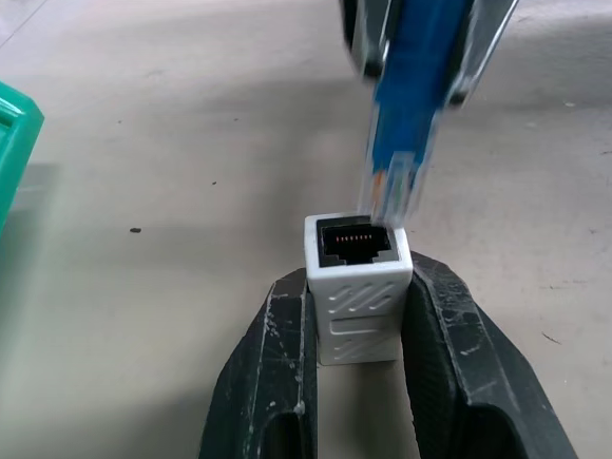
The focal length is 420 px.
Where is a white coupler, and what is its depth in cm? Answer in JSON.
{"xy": [357, 301], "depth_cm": 8.3}
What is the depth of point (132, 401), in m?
0.09
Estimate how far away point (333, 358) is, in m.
0.10
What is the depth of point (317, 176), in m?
0.14
